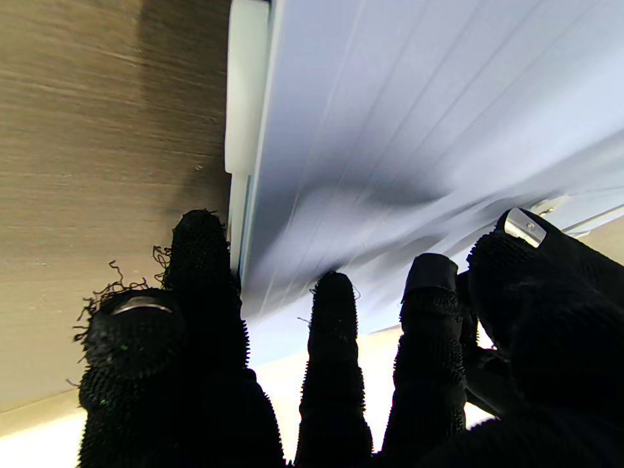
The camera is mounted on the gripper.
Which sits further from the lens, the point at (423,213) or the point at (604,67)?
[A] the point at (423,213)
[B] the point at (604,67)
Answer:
A
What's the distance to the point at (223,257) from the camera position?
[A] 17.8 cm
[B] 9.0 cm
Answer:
B
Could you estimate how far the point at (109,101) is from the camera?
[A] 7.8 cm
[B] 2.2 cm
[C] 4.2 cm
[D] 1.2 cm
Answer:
A
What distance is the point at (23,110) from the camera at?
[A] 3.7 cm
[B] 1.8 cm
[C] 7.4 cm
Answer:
C
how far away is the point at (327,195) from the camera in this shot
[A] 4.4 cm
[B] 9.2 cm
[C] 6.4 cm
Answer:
B
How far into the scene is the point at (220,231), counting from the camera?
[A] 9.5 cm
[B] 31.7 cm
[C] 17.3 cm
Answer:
A
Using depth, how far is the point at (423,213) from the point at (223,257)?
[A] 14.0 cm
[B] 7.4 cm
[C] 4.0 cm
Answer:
B
